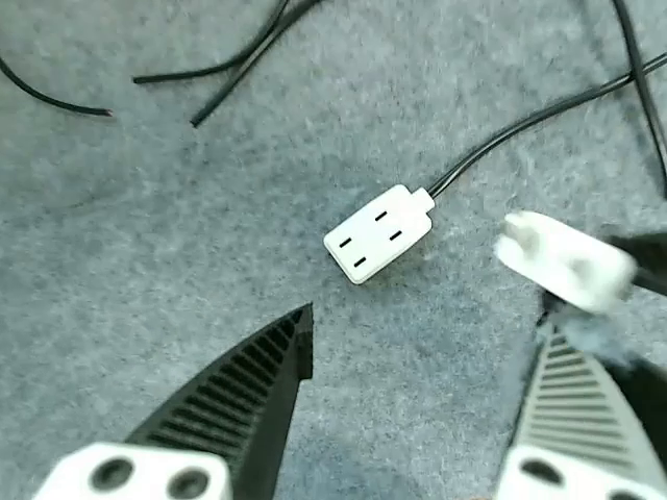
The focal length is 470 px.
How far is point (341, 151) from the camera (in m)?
0.247
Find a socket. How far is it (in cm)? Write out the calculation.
Position in the image: (377, 232)
Endpoints: (338, 263), (430, 194)
Size in pixels = sqrt((430 - 338)^2 + (263 - 194)^2) = 115 px
Physical size: about 5.7 cm
Depth = focal length * physical size / size in pixels = 470 * 5.7 / 115 = 23.3 cm
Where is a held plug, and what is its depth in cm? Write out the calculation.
Position in the image: (563, 261)
Endpoints: (502, 230), (625, 292)
Size in pixels = sqrt((625 - 502)^2 + (292 - 230)^2) = 138 px
Physical size: about 2.9 cm
Depth = focal length * physical size / size in pixels = 470 * 2.9 / 138 = 9.9 cm
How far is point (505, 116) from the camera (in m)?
0.236
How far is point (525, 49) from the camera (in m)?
0.233
